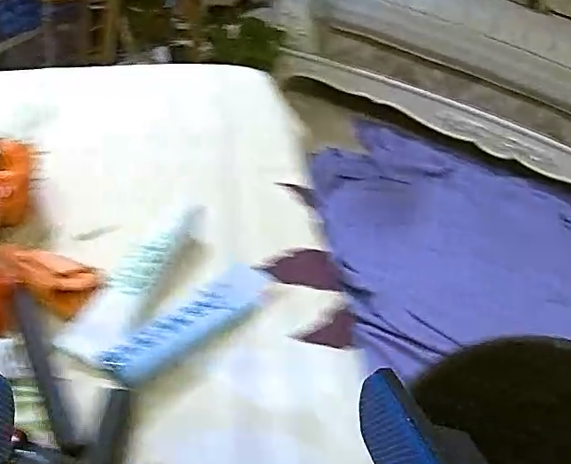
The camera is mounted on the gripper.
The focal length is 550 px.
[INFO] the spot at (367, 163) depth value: 155.2 cm
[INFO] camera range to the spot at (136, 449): 17.8 cm
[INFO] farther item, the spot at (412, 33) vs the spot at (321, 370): the spot at (412, 33)
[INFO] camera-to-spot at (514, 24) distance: 140.5 cm
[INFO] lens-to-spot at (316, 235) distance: 28.4 cm
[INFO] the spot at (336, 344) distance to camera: 22.7 cm
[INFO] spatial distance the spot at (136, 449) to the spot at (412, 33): 155.4 cm
